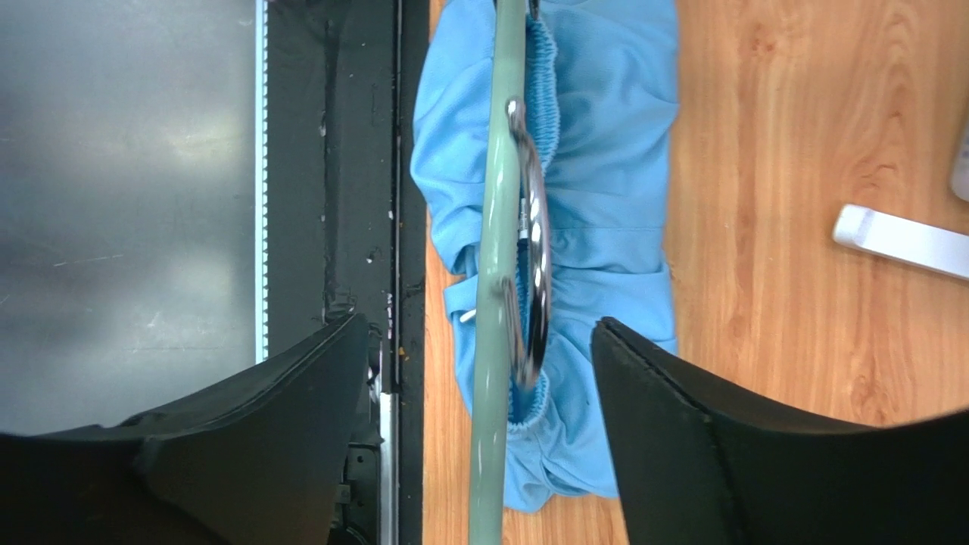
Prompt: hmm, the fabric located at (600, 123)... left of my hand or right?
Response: Right

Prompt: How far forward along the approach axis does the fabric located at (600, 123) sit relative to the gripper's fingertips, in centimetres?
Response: 24.2 centimetres

